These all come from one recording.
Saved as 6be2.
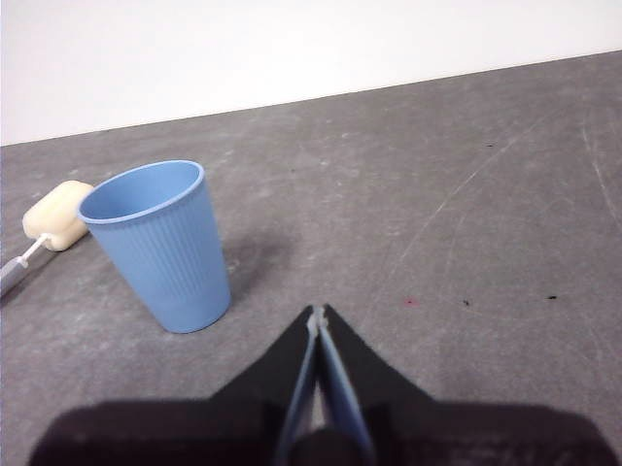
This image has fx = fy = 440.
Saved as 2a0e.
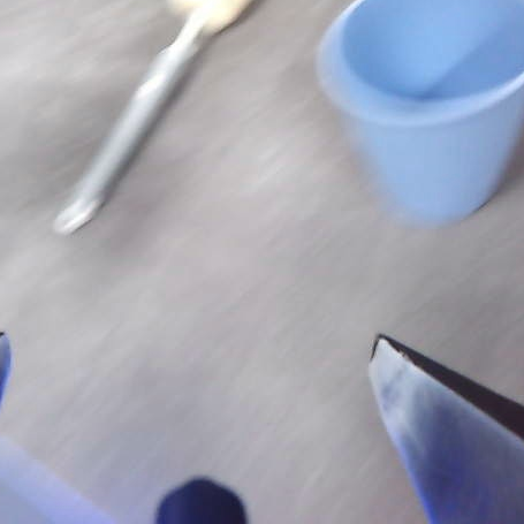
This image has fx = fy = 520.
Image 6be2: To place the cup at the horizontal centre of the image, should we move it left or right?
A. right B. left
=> A. right
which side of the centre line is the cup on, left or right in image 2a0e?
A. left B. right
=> B. right
